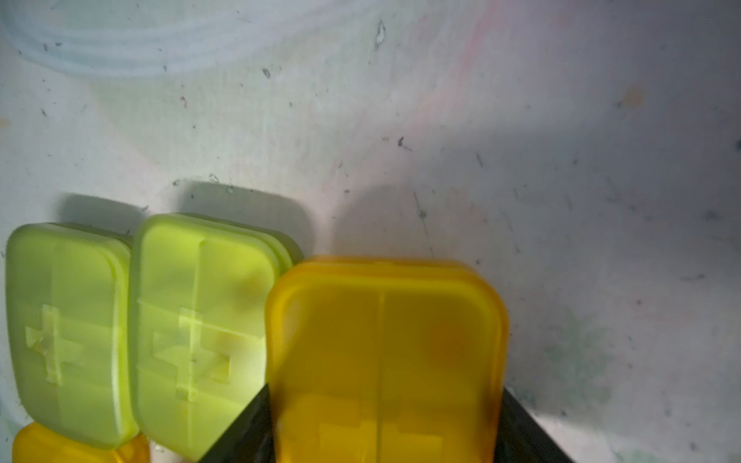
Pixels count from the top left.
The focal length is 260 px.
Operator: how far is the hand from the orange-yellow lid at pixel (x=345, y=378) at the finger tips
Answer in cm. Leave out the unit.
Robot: 2.3
